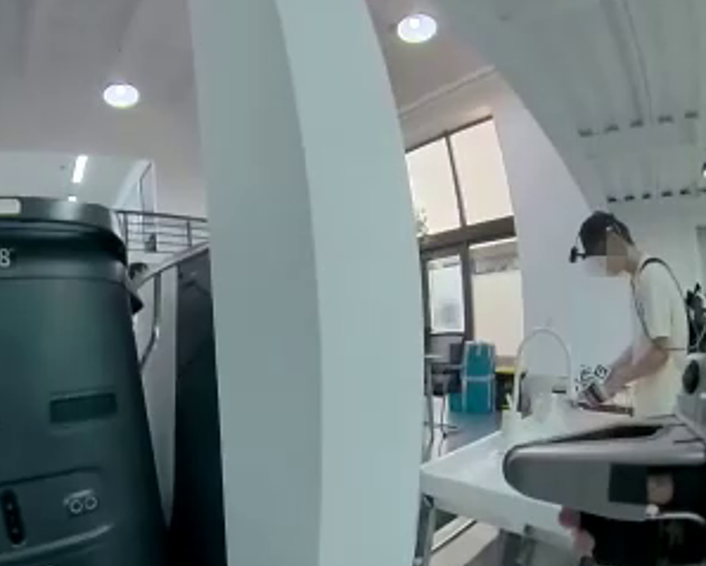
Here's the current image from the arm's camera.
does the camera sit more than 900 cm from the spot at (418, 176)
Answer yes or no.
no
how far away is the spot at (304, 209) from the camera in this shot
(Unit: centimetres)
around 41.8 cm
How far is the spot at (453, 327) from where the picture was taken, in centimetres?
around 590.4 cm
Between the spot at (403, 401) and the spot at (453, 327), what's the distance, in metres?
around 5.632 m
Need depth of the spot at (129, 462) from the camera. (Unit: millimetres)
around 465 mm
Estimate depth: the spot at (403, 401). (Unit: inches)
around 19.3 in
